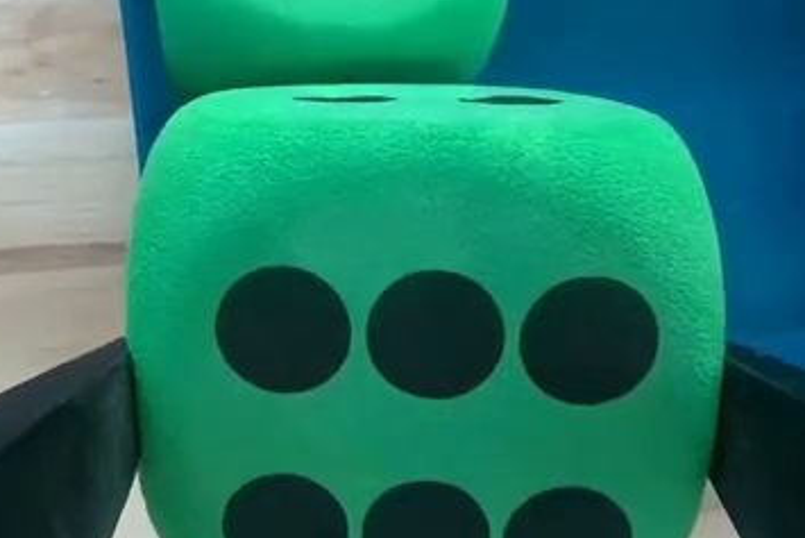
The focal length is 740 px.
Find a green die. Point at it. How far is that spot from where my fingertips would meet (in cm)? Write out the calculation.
Where the fingertips would meet: at (421, 362), depth ≈ 11.0 cm
Green die: at (425, 293), depth ≈ 9.0 cm
Ahead = object depth - fingertip depth = 9.0 - 11.0 = -2.0 cm
Right of the fingertips ≈ -0.1 cm
Down from the fingertips ≈ -1.2 cm
Straight-line distance = √(ahead² + right² + down²) = √((-2.0)² + (-0.1)² + (-1.2)²) = 2.3 cm
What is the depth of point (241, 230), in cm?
8.9
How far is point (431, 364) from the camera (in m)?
0.092
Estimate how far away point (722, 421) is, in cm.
9.6
